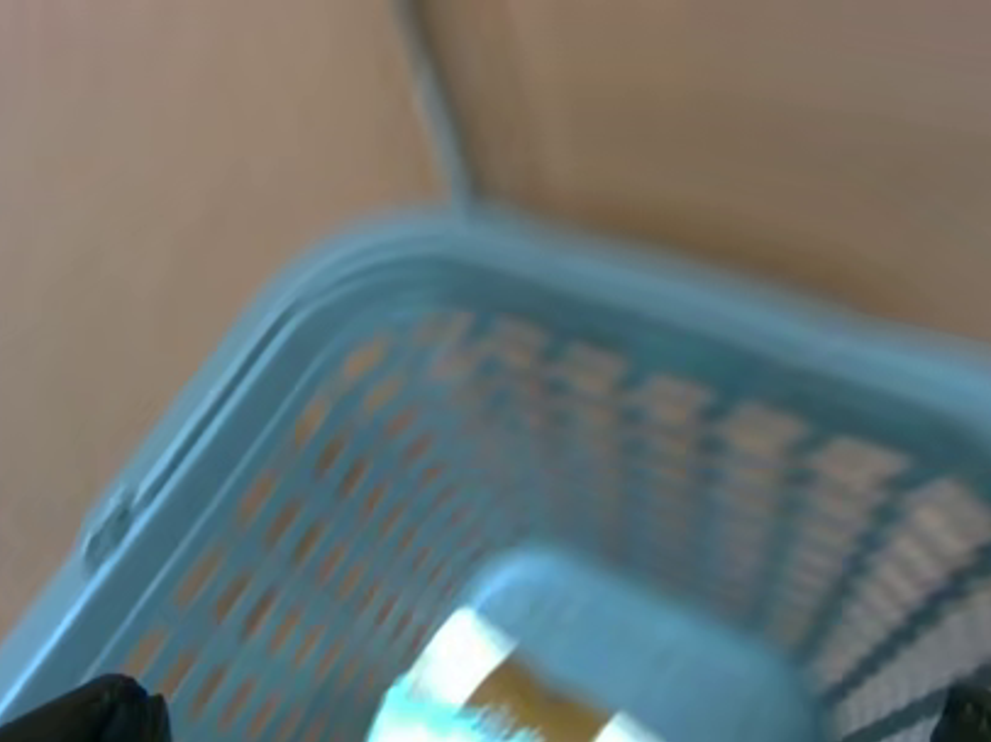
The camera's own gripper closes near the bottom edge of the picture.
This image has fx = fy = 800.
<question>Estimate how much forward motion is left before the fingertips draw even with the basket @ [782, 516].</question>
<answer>approximately 21.1 cm</answer>
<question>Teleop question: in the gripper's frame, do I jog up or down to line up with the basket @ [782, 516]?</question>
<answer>down</answer>
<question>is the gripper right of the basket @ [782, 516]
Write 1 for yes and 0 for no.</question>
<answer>0</answer>
